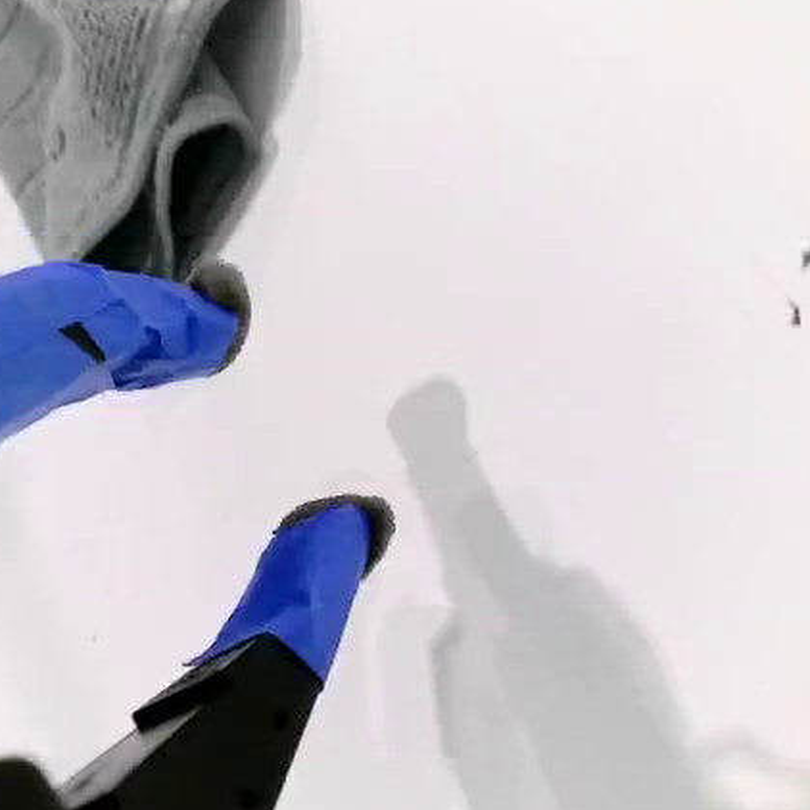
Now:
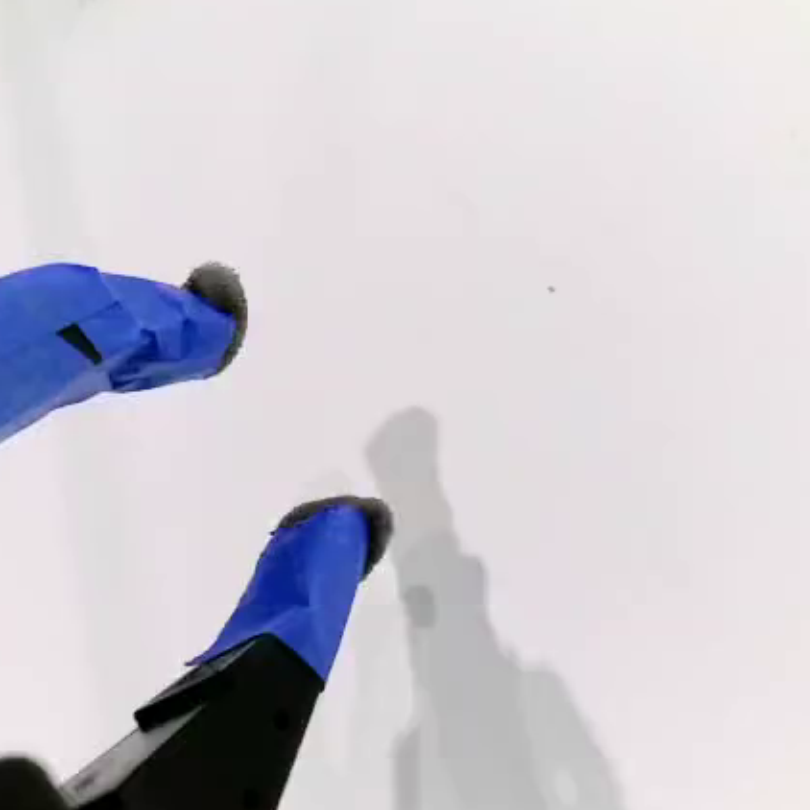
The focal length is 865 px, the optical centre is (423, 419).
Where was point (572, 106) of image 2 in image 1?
[453, 296]
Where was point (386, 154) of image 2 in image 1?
[294, 347]
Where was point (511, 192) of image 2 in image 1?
[416, 372]
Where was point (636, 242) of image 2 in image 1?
[534, 407]
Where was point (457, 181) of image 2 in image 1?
[365, 366]
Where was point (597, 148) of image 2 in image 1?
[483, 330]
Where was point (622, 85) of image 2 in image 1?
[491, 276]
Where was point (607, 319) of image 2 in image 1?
[526, 474]
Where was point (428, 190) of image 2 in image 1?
[341, 376]
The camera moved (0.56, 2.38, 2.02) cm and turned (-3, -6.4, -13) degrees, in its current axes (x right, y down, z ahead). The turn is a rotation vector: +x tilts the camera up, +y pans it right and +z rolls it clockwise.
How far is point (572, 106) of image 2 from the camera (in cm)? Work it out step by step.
In image 1: (453, 296)
Lens distortion: small
Without the rotation = (453, 296) rotated by (3, 6.4, 13) degrees = (583, 269)
Parallax in y = 269 - 106 = 163 px
Pixels from centre = 269 - 419 = -150 px
Depth = (focal length × move down - pixels from centre × move ahead) / parallax = (865 × 2.38 - (-150) × 2.02) / 163 = (2058.7 - (-303)) / 163 = 2361.7 / 163 = 14.5 cm
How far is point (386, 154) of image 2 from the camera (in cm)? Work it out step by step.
In image 1: (294, 347)
Lens distortion: small
Without the rotation = (294, 347) rotated by (3, 6.4, 13) degrees = (415, 286)
Parallax in y = 286 - 154 = 132 px
Pixels from centre = 286 - 419 = -133 px
Depth = (focal length × move down - pixels from centre × move ahead) / parallax = (865 × 2.38 - (-133) × 2.02) / 132 = (2058.7 - (-268.66)) / 132 = 2327.36 / 132 = 17.6 cm
